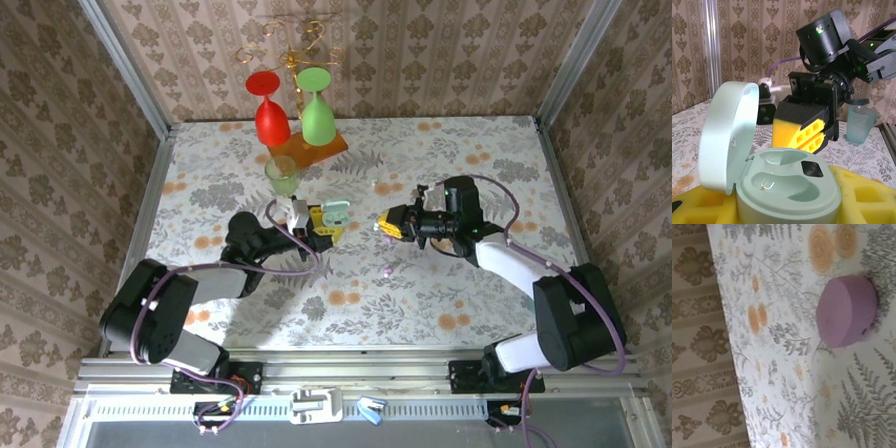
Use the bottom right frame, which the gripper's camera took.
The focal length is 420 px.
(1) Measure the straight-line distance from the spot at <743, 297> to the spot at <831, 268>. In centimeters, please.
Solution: 25.3 cm
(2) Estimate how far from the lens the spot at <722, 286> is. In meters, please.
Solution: 0.675 m
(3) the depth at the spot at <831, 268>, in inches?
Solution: 13.9 in
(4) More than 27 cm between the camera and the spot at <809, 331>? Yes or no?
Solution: yes
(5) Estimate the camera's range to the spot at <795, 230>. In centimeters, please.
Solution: 40.0 cm
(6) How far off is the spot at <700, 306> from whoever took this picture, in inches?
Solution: 30.2 in
